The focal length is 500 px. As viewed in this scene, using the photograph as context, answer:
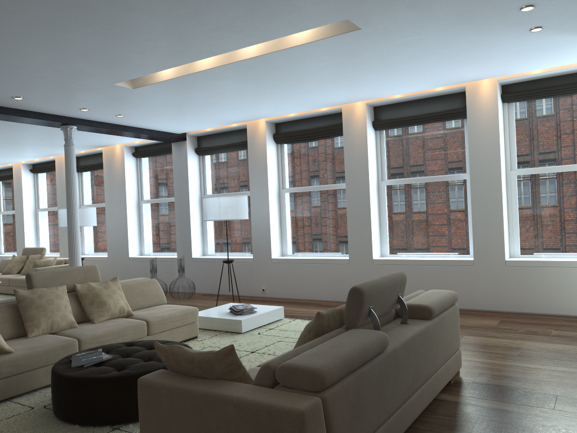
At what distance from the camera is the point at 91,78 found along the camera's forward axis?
552 centimetres

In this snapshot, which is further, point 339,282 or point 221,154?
point 221,154

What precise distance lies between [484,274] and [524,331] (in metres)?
1.25

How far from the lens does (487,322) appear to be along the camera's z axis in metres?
5.94

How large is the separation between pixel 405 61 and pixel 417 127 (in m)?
2.14

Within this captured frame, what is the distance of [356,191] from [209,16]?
415 cm

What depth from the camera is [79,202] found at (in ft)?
38.7

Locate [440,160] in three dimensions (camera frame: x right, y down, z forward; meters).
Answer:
(2.21, -0.81, 7.25)

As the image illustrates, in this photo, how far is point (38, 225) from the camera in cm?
1276

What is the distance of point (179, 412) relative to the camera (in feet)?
7.89

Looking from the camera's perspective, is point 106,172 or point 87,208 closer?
point 87,208

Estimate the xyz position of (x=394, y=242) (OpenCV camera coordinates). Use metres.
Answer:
(1.62, 0.39, 7.62)

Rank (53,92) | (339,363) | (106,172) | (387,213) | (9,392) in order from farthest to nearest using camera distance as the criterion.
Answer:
(106,172) > (387,213) > (53,92) > (9,392) > (339,363)

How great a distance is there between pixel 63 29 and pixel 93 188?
315 inches

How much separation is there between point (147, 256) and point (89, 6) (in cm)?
712

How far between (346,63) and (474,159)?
240 centimetres

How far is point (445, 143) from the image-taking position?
721 cm

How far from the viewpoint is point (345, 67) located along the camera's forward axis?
18.3 ft

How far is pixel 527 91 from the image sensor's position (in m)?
6.50

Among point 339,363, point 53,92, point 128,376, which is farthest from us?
point 53,92

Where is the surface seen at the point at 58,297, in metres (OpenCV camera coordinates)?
(-2.23, 0.79, 4.84)

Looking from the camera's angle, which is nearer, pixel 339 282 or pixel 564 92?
pixel 564 92

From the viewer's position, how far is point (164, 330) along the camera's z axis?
5.32m
